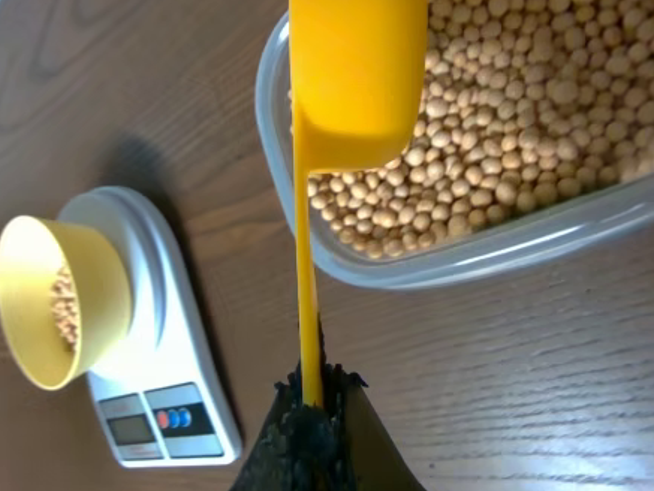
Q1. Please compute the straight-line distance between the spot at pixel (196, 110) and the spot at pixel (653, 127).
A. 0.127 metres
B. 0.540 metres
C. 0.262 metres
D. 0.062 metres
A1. C

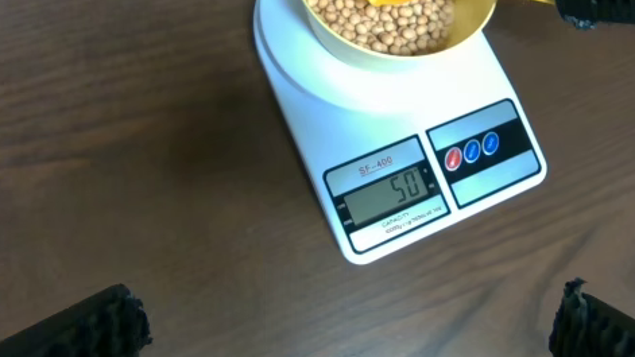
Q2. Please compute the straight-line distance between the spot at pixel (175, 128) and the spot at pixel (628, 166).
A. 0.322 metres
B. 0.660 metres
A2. A

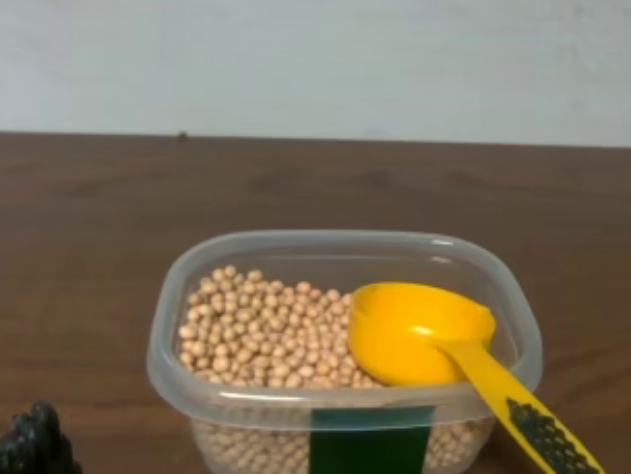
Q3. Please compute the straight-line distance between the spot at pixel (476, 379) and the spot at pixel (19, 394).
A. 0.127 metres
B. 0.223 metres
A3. B

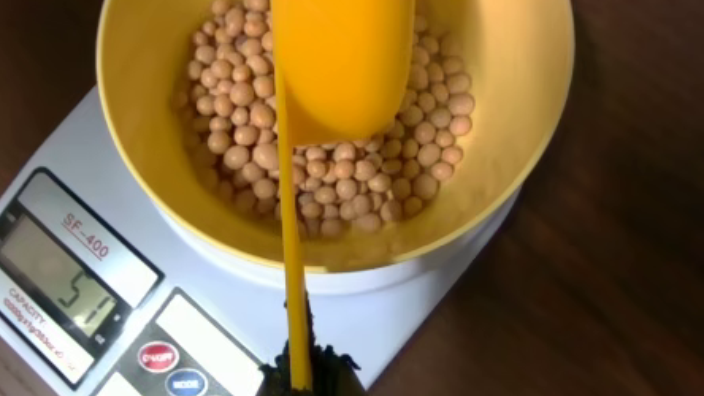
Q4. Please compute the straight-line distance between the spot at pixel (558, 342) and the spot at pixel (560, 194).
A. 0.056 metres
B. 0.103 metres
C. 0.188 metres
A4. A

